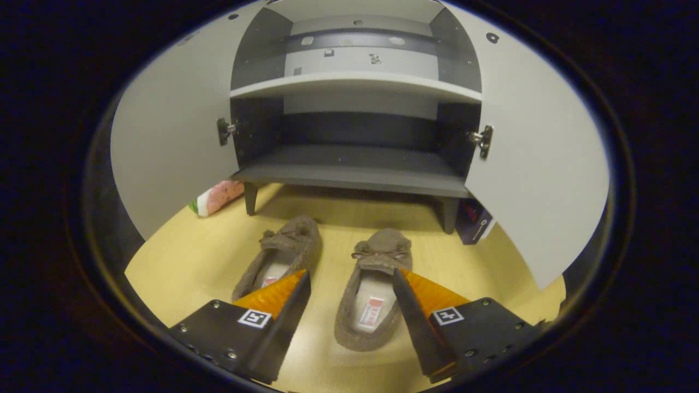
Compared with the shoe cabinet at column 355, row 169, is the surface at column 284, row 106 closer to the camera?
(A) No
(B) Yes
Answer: (A)
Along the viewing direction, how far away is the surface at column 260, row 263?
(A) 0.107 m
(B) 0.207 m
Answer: (B)
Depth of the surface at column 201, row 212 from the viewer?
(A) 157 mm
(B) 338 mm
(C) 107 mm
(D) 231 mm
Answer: (B)
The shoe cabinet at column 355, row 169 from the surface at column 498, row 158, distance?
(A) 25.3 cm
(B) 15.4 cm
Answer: (A)
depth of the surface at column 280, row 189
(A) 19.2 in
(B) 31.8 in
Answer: (A)
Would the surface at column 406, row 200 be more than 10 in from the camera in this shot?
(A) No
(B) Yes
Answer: (B)
